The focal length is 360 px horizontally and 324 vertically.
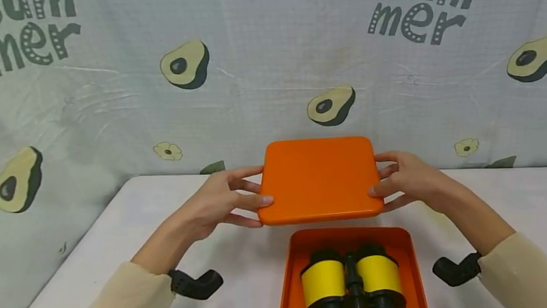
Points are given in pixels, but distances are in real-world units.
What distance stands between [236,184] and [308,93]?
0.769 ft

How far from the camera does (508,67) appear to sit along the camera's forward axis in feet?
1.85

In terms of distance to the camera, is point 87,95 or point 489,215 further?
point 87,95

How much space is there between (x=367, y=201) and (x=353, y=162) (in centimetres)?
8.3

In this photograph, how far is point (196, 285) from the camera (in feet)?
1.51

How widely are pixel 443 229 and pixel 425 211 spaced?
1.81 inches

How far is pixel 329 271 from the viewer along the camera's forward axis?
0.51 m

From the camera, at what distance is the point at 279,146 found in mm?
615

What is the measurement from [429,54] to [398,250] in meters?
0.35

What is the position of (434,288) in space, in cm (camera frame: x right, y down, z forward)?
(23.7, 22.2, 52.3)

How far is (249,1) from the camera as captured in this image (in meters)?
0.56

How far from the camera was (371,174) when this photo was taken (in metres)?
0.55

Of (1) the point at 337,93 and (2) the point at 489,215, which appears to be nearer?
(2) the point at 489,215

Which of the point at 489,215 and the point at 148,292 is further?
the point at 148,292

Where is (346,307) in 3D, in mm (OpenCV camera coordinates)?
(93, 216, 469)

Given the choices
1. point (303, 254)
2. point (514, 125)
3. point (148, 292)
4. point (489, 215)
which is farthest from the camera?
point (514, 125)

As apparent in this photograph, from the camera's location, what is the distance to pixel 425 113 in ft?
2.11

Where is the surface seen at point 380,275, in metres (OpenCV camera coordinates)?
(0.145, 0.183, 0.489)

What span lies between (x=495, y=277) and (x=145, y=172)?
67.0cm

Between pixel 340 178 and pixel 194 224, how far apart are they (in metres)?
0.22

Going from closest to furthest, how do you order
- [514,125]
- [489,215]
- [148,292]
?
[489,215] → [148,292] → [514,125]

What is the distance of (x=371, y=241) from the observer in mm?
535

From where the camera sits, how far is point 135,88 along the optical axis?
68.1 cm
